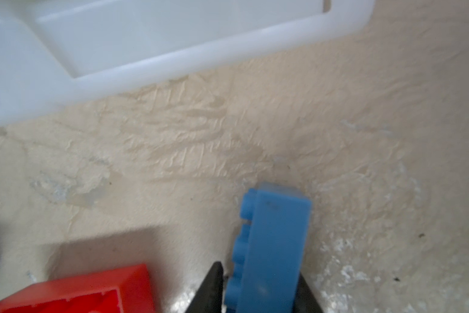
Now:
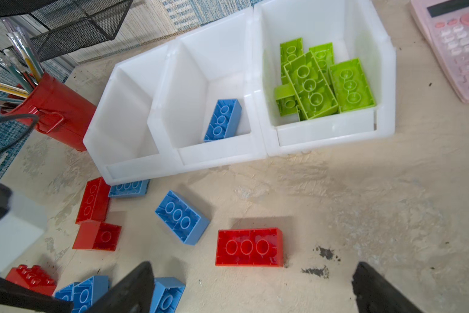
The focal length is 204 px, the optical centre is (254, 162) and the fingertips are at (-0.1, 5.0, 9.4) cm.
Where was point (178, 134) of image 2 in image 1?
out of view
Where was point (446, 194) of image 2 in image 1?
[430, 149]
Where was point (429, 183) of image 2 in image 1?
[407, 130]
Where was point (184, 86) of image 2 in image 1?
out of view
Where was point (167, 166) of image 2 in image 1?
out of view
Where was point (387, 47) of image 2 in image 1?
out of view
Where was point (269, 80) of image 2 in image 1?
out of view
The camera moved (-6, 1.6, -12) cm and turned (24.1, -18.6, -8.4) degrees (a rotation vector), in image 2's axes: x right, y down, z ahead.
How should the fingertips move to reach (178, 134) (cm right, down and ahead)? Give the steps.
Match in image 1: out of view, so can't triangulate
Estimated depth ≈ 25.7 cm
Right of the camera ≈ -9.5 cm
Down from the camera ≈ -3.3 cm
From the fingertips = (right, down, depth) − fingertips = (-9.5, -3.3, 25.7) − (-0.1, 5.0, 9.4) = (-9.4, -8.3, 16.3) cm
Would the fingertips close on that exact spot? no
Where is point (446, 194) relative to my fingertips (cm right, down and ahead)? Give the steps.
Match in image 1: (430, 149)
Lens distortion: small
With the camera's turn undone = (430, 149) rotated by (-24.1, 18.6, 8.4) degrees = (632, 309)
Shift in x = 632 − 446 = 186 px
Pixels from centre = 632 − 254 = 378 px
Depth = (focal length × move right − pixels from centre × move ahead) / shift = (204 × (-6) − 378 × (-12)) / 186 = (-1224 − (-4536)) / 186 = 3312 / 186 = 17.8 cm
Right of the camera ≈ 16.8 cm
Down from the camera ≈ 2.6 cm
From the fingertips = (right, down, depth) − fingertips = (16.8, 2.6, 17.8) − (-0.1, 5.0, 9.4) = (16.9, -2.4, 8.4) cm
Would the fingertips close on that exact spot? no
